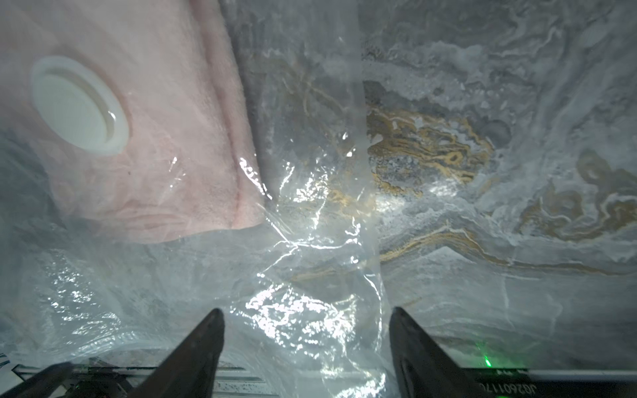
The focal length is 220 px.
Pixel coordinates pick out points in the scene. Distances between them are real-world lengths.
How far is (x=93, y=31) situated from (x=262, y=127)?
0.092 meters

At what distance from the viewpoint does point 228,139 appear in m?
0.145

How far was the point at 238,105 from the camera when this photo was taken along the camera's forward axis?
138 mm

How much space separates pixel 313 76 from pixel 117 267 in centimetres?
26.8

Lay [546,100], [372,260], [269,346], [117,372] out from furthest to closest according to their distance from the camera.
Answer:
1. [117,372]
2. [269,346]
3. [372,260]
4. [546,100]

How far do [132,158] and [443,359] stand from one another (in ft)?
0.602

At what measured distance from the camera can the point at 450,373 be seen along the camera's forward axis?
0.199 ft

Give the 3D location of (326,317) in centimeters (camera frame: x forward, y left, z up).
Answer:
(19.4, -1.4, -9.9)

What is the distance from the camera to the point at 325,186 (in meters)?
0.152

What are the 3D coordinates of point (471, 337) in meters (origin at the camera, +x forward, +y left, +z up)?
(0.170, -0.123, -0.100)

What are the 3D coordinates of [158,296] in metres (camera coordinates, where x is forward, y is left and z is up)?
(0.238, 0.162, -0.100)

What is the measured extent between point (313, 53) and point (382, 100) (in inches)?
1.79

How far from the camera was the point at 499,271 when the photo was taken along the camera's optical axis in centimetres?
14.7

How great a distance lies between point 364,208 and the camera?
0.498ft

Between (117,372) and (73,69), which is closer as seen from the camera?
(73,69)

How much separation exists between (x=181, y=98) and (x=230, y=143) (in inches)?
1.39

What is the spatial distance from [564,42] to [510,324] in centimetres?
16.4

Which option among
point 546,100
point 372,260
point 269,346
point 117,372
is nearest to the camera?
point 546,100

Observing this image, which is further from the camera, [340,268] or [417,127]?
[340,268]

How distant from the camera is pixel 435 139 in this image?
0.420ft

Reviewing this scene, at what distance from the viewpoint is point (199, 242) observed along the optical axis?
0.639 feet

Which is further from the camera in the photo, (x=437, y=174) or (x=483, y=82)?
(x=437, y=174)

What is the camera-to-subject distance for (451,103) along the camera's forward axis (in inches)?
4.73
